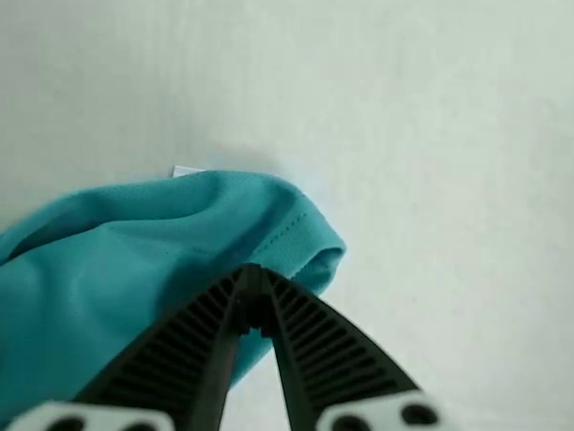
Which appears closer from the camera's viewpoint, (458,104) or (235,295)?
(235,295)

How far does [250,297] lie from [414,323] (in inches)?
3.07

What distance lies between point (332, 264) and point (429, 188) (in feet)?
0.149

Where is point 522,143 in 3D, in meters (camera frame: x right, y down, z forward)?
(0.081, -0.025, 0.149)

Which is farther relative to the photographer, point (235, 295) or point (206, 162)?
point (206, 162)

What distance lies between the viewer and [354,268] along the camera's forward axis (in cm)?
15.8

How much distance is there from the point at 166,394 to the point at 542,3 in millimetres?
157

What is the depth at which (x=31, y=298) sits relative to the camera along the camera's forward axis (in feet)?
0.431

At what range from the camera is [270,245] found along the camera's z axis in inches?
5.35

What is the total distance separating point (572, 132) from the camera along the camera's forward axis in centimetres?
14.9

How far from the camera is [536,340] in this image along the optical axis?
6.56 inches

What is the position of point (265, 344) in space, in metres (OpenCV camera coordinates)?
(-0.007, 0.041, 0.138)

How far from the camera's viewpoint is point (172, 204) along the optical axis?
0.136 meters

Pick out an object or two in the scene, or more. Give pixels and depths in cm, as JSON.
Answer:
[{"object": "teal shirt", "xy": [121, 265], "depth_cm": 13.4}]

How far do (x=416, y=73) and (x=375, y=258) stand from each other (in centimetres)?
6.5

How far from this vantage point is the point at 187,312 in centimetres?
10.4

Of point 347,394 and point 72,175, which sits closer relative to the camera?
point 347,394

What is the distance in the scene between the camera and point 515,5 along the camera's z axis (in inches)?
5.47
